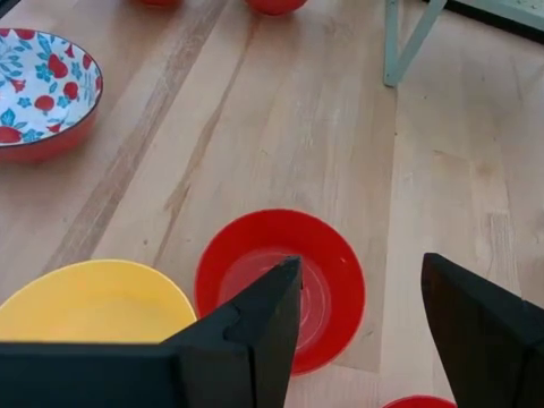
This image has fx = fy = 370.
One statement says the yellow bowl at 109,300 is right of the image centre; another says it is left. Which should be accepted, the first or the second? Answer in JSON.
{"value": "the second"}
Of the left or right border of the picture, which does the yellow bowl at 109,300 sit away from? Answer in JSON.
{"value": "right"}
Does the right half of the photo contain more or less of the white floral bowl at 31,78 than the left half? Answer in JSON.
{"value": "less"}
